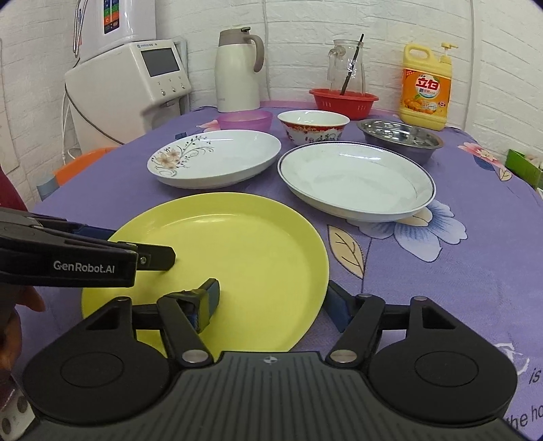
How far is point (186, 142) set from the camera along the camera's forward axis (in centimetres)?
37.2

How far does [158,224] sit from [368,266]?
0.559 ft

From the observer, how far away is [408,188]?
0.259 m

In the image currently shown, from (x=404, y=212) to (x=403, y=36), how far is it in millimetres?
694

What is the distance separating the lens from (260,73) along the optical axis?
647 millimetres

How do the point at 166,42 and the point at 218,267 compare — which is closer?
the point at 218,267

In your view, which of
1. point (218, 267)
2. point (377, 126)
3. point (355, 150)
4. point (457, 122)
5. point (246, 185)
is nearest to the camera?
point (218, 267)

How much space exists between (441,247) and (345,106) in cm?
46.7

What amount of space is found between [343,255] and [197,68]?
0.847 metres

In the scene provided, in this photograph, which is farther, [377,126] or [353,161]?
[377,126]

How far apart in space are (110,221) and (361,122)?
0.392 m

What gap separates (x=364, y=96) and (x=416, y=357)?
0.659 m

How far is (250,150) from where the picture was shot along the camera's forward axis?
1.162 ft

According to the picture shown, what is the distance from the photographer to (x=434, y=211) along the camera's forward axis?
0.791 feet

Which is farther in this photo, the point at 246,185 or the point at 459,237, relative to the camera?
the point at 246,185

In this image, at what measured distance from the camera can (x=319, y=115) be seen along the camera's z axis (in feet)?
1.355

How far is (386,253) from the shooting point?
19.4 cm

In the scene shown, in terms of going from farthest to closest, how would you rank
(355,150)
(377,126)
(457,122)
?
(457,122) → (377,126) → (355,150)

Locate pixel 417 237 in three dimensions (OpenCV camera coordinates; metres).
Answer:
(0.135, 0.015, 0.207)

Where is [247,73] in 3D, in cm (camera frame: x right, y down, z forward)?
(-6.8, -41.3, 61.9)

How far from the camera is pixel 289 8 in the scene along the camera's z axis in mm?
568

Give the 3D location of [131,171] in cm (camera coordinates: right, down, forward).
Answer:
(-22.3, -7.9, 35.4)

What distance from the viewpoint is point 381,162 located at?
304 millimetres
